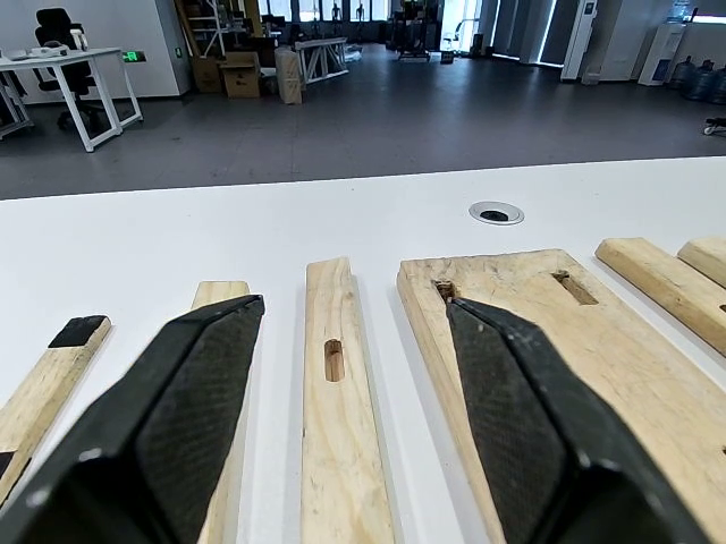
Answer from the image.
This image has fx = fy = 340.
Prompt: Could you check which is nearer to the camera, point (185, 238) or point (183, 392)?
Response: point (183, 392)

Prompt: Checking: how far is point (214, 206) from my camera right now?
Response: 407 mm

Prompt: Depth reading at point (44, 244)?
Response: 341 mm

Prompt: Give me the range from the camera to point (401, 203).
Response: 415 mm

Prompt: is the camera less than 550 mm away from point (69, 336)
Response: yes

